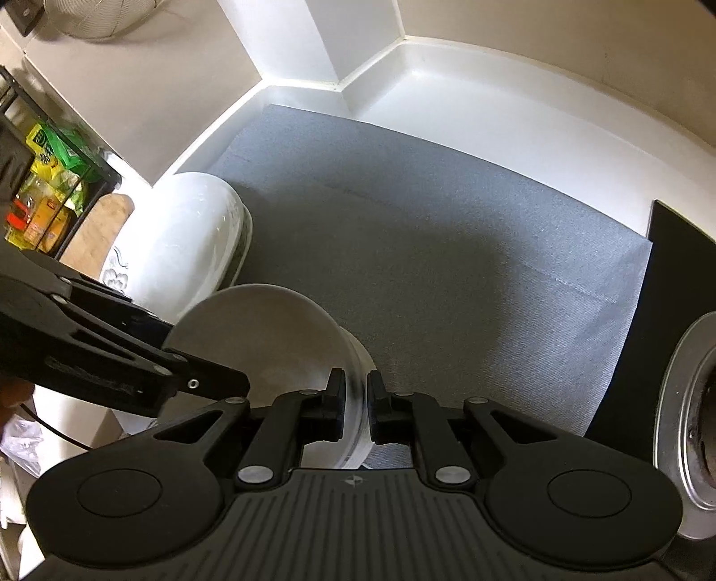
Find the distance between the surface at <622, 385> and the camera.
183 millimeters
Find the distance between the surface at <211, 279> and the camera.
284 millimeters
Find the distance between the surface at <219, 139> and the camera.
387 millimeters
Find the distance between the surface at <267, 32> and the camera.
294 millimeters
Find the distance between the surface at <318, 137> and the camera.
361 millimeters
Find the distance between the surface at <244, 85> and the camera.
375 millimeters
